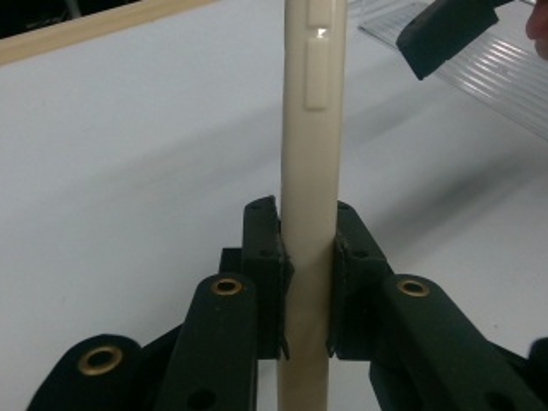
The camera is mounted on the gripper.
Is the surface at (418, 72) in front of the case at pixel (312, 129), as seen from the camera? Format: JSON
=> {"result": false}
